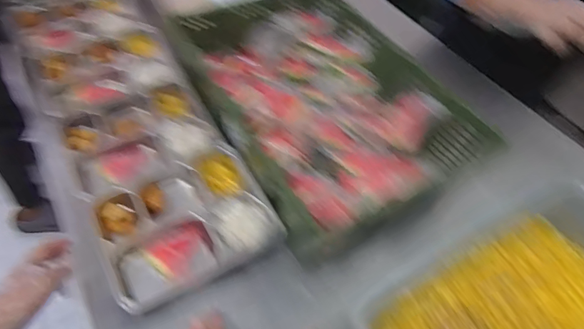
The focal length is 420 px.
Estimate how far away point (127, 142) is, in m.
0.80
